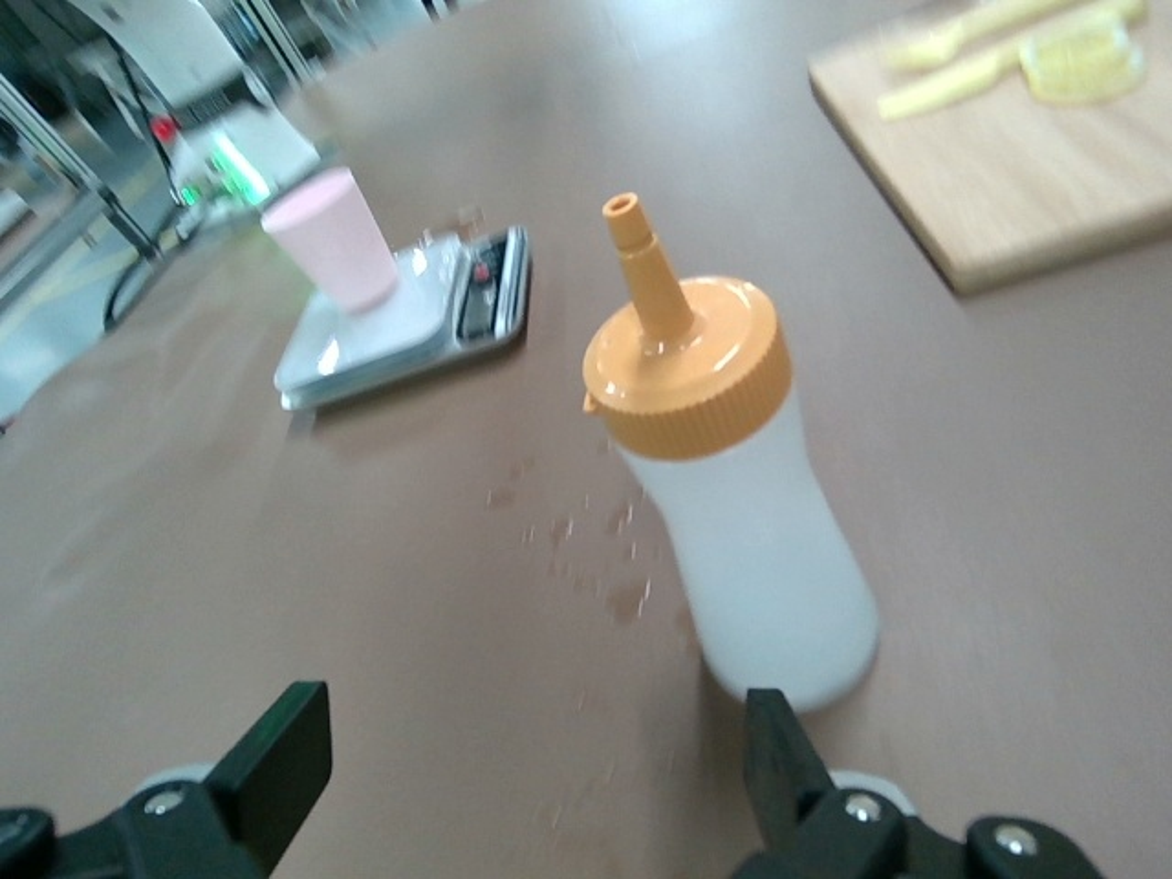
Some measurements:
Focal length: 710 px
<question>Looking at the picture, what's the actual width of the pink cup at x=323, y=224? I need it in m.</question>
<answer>Approx. 0.064 metres.</answer>
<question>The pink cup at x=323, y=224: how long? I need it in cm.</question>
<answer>Approx. 11.0 centimetres.</answer>
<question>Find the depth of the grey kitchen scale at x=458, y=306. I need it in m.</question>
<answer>Approx. 0.527 metres.</answer>
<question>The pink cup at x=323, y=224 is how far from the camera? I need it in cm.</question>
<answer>Approx. 49.6 centimetres.</answer>
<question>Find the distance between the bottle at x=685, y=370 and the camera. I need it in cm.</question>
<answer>Approx. 17.0 centimetres.</answer>
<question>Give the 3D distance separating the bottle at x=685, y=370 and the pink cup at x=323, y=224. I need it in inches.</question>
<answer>Approx. 16.2 inches.</answer>
